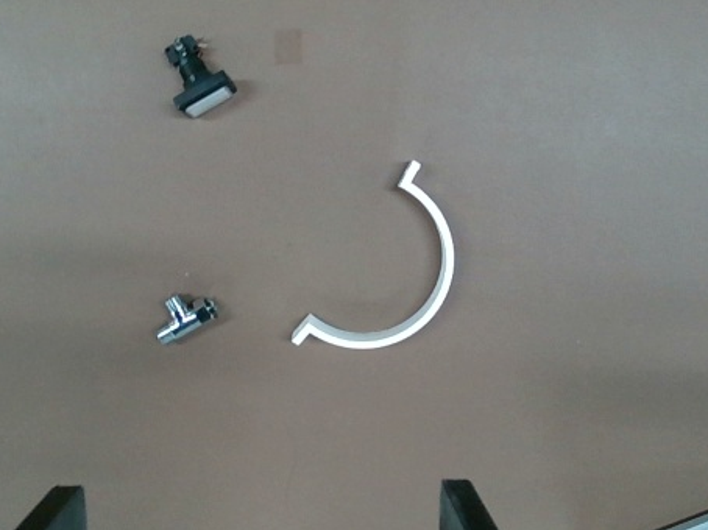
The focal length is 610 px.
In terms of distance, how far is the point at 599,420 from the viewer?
586 millimetres

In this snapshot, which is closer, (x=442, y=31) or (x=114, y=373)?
(x=442, y=31)

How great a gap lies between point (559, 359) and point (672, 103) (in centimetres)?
24.4

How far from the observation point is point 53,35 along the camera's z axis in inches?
20.29

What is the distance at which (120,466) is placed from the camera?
0.582m

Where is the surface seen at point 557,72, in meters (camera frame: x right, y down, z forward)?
(0.174, -0.166, 0.534)

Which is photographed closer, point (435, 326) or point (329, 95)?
point (329, 95)

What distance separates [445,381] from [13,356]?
0.418 meters

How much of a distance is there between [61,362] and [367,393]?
297 millimetres

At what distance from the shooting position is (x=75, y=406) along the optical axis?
57.1 centimetres

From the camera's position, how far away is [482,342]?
0.571 m

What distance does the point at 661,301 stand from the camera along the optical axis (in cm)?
56.9

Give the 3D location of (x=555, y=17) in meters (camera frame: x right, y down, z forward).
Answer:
(0.170, -0.210, 0.527)

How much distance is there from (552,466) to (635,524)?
0.332ft

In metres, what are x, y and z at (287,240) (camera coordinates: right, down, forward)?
(-0.061, -0.022, 0.551)

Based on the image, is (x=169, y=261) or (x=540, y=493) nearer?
(x=169, y=261)

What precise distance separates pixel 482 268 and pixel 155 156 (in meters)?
0.314

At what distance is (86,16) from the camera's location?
0.514m

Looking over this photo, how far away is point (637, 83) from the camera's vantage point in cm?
53.7

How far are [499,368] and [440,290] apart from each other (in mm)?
100

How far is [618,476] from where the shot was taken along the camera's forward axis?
0.595 metres
